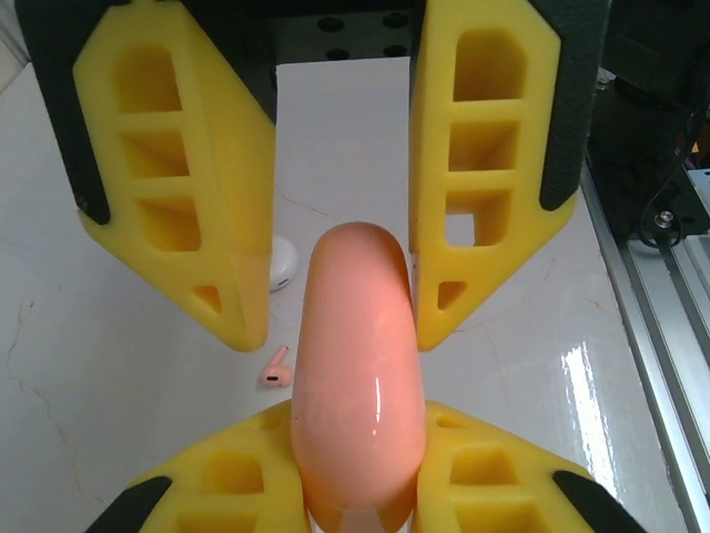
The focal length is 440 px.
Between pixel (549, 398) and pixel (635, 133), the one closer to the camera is pixel (549, 398).
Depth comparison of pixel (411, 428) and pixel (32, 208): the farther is pixel (32, 208).
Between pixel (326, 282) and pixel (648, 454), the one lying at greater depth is pixel (648, 454).
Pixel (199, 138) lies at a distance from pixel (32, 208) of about 0.491 metres.
